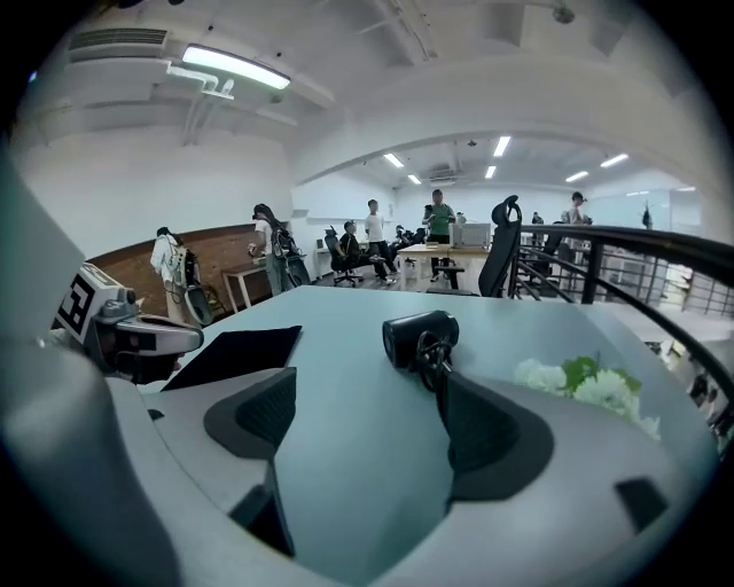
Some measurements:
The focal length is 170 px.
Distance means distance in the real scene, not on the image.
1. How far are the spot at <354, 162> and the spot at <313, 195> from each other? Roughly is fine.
150 cm
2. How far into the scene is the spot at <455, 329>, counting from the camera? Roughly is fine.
25 cm
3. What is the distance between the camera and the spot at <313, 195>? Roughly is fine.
344 cm
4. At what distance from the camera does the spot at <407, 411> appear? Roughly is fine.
19 cm
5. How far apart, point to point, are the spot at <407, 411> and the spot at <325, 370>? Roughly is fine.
15 cm
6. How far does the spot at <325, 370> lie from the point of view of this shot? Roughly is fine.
27 cm
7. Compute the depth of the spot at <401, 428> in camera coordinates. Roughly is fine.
17 cm
